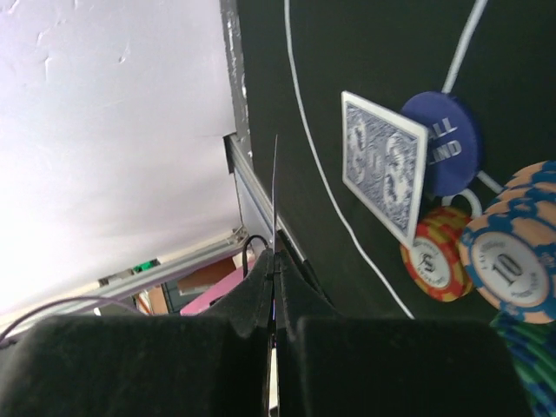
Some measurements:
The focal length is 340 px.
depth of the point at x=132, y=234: 684 mm
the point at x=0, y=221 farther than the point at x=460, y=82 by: 400 mm
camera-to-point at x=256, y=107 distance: 387 mm
